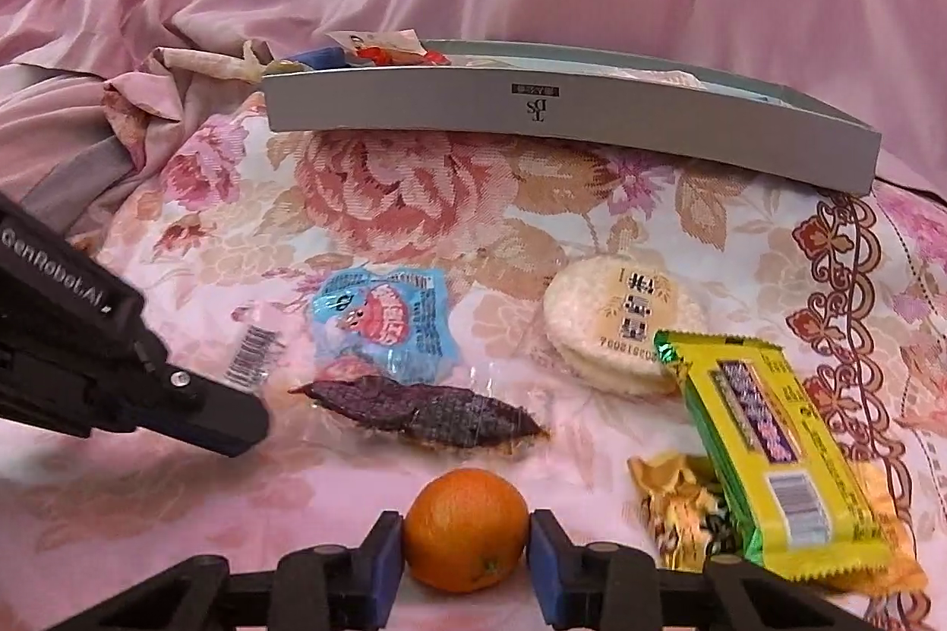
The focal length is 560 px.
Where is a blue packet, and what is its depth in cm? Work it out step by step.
Position in the image: (381, 320)
Endpoints: (311, 326), (448, 326)
Size in pixels = 448 - 311 = 137 px
True size ≈ 6.1 cm
Distance from the camera = focal length * true size / size in pixels = 560 * 6.1 / 137 = 24.9 cm
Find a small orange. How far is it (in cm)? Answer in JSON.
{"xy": [465, 525], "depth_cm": 12.5}
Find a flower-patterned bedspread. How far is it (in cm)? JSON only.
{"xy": [929, 364], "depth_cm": 21.2}
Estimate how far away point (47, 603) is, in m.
0.129
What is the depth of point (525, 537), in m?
0.131
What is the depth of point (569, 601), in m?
0.093
